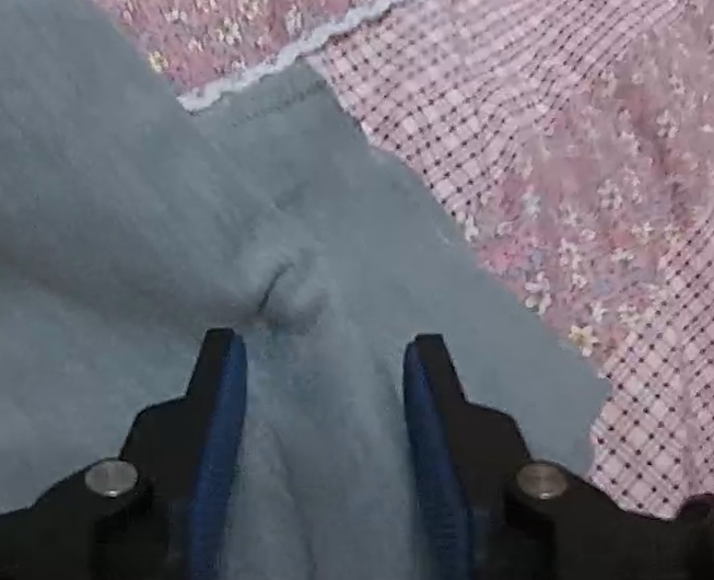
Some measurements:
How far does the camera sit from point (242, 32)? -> approximately 21.4 cm
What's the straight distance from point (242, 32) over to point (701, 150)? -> approximately 19.7 cm
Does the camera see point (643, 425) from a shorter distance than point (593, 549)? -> no
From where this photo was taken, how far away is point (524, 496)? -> approximately 8.3 cm
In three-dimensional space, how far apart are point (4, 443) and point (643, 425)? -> approximately 17.1 cm
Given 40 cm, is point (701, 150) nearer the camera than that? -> yes
